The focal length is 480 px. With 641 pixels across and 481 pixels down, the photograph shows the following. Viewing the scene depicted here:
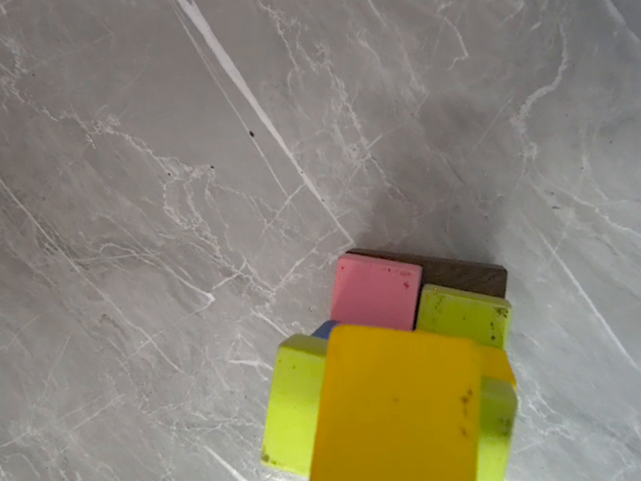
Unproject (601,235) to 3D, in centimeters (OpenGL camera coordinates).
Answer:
(11.4, 0.2, -17.8)

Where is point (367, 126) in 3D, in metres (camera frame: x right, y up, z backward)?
(0.021, 0.045, -0.201)

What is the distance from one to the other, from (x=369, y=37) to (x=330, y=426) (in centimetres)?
16.1

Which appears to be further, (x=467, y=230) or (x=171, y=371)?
(x=171, y=371)

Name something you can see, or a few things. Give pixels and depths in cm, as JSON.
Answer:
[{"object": "yellow triangular prism", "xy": [394, 458], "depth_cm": 7.9}]

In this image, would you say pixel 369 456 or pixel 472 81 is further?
pixel 472 81

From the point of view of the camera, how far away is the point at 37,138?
0.245 metres

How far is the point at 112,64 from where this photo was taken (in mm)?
232

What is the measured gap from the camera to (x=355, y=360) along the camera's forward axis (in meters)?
0.086

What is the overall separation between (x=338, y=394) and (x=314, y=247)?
0.129 m

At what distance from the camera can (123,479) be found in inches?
9.65

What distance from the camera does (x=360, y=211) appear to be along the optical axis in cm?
20.4

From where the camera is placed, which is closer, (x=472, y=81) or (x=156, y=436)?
(x=472, y=81)

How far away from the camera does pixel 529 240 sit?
0.609 ft

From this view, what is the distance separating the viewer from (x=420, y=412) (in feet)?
0.267

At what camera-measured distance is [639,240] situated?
17.4 cm

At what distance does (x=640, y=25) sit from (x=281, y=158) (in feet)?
0.503

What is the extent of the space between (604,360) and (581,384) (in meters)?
0.013
